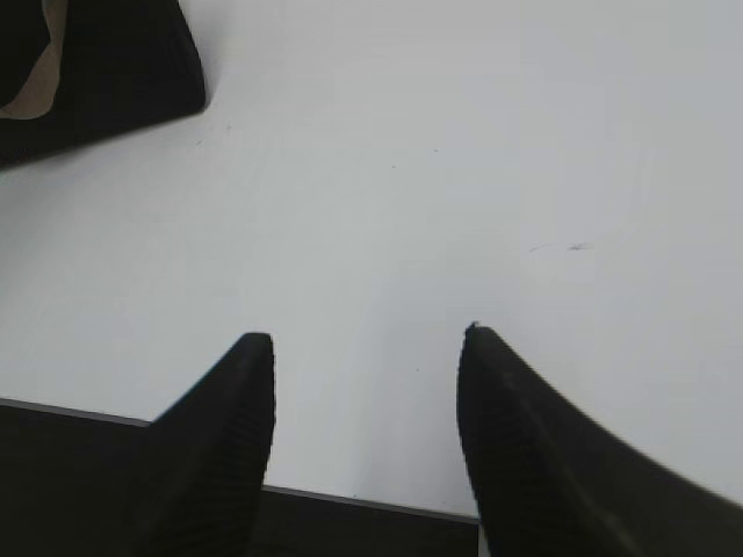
Q: How far in front of the tool tip does the bag at pixel <106, 71> sit along the gripper's pointing direction, ignoring sideways offset (cm)?
A: 33.5
Q: In which lateral direction, left or right, does the bag at pixel <106, 71> sit relative to the gripper?
A: left
Q: End effector frame, image vertical: up or down toward the bag at pixel <106, 71>?
A: up
